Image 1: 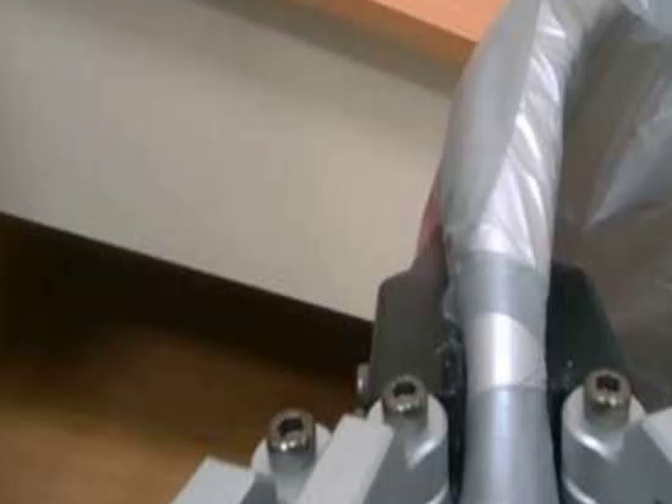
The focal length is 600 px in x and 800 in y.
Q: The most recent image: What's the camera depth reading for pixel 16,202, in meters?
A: 0.406 m
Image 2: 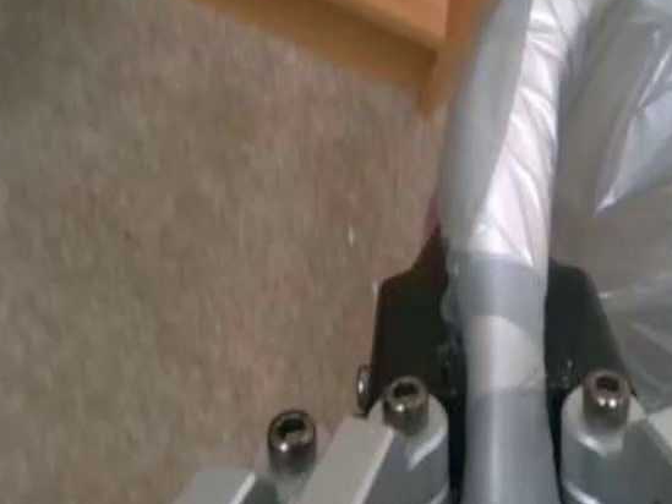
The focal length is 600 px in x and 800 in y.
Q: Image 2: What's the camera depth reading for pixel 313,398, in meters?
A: 0.418 m
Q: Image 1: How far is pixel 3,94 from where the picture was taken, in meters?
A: 0.380 m
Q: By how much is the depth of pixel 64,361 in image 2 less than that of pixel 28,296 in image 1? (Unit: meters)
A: 0.261 m
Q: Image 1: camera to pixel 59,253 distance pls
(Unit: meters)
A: 0.704 m
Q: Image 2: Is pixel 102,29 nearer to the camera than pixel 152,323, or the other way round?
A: Pixel 152,323
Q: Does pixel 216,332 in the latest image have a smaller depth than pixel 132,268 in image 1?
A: Yes
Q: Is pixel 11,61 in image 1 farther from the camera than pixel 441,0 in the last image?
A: No
